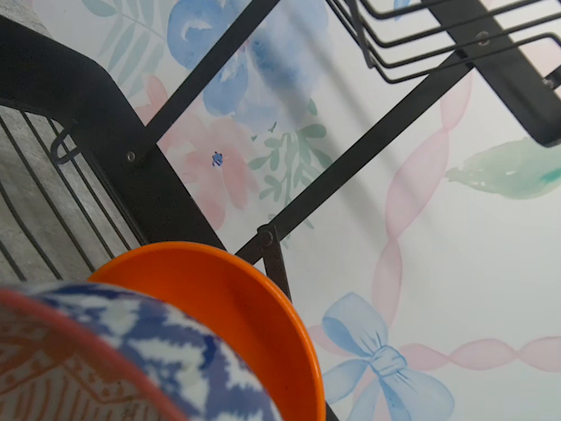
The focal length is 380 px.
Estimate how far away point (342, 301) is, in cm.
35.5
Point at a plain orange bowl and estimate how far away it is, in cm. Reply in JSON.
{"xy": [190, 274], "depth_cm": 15.0}
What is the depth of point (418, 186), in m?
0.33
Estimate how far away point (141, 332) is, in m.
0.07
